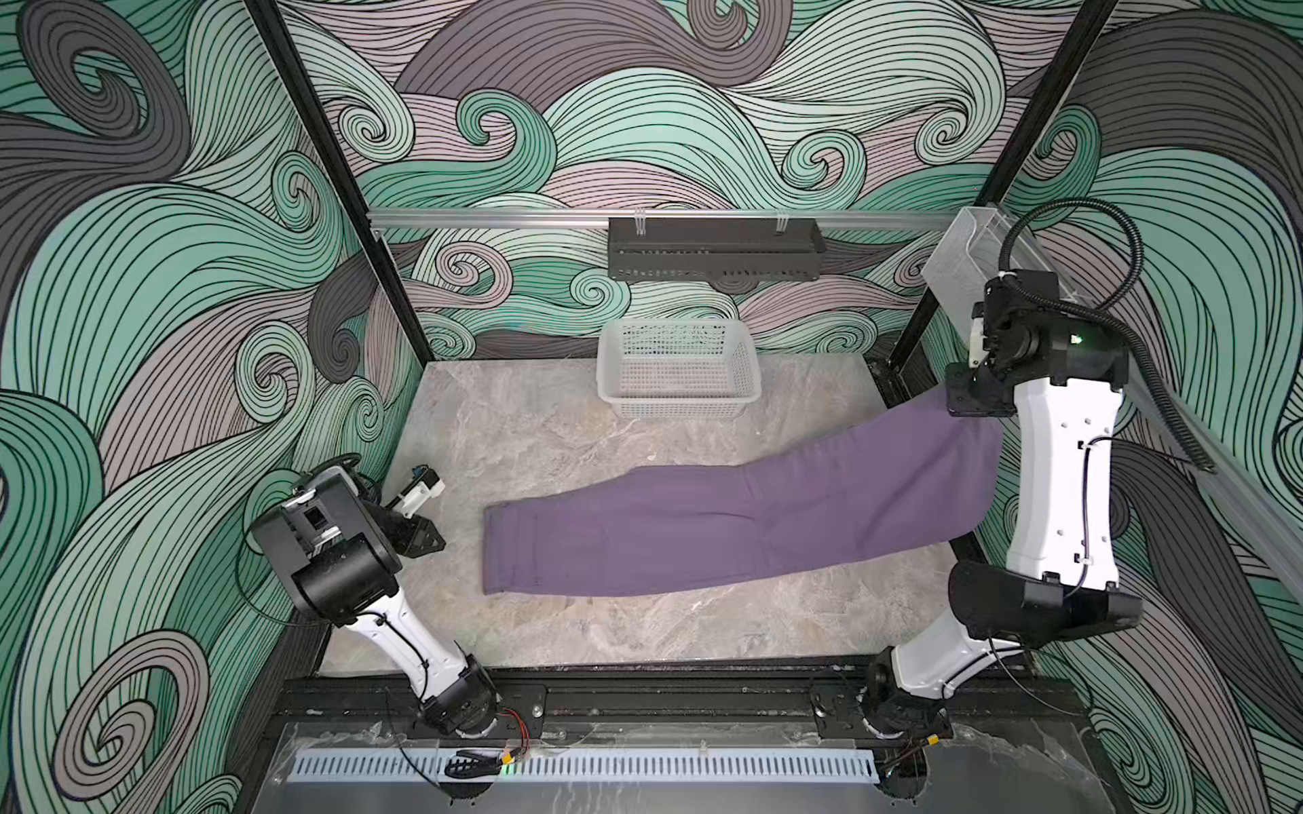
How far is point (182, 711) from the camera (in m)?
0.609
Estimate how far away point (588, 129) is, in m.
0.866
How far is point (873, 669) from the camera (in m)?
0.684
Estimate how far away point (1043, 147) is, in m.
0.832
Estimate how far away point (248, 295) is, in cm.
71.4
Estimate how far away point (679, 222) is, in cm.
95.7
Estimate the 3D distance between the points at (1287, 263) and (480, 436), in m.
1.207
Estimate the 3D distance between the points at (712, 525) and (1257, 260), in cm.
77.0
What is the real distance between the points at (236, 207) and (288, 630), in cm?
64.6
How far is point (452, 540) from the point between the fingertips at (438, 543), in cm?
2.9
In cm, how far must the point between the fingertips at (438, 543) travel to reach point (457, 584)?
8.3
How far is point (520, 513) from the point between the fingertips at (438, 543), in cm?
15.4
